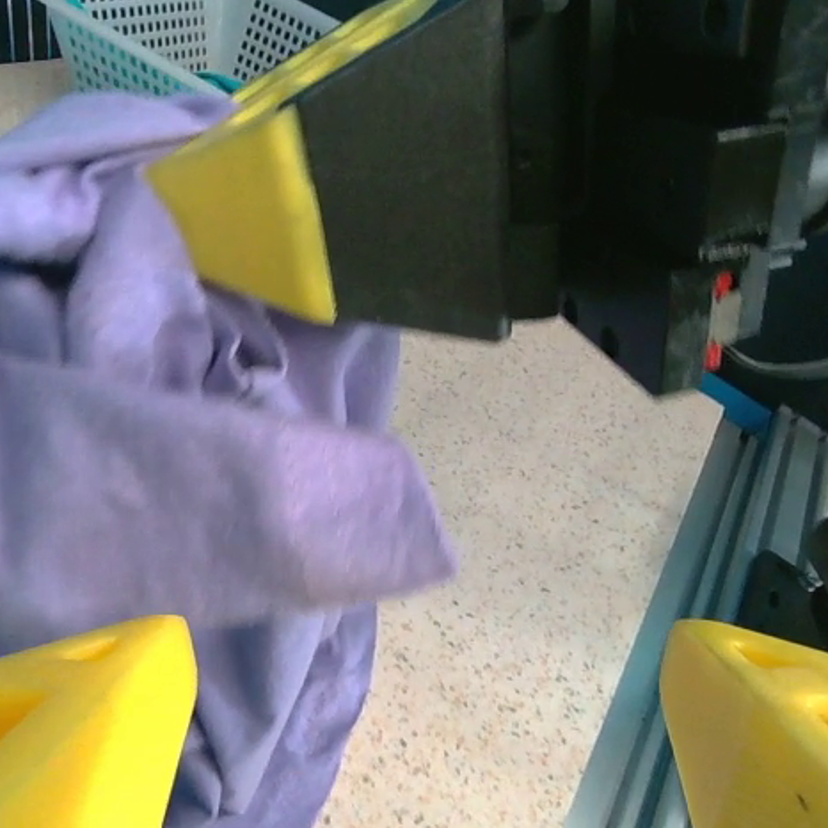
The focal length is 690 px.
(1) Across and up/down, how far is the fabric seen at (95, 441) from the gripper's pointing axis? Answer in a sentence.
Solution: In the tool frame, pointing the fingers straight at the fabric seen at (95, 441) calls for a shift of 4.8cm left and 2.2cm up.
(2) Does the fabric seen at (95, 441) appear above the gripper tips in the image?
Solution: Yes.
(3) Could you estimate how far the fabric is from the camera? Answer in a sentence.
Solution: The z-distance from the camera to the fabric is 10.0cm.
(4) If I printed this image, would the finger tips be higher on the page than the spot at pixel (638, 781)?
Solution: Yes.
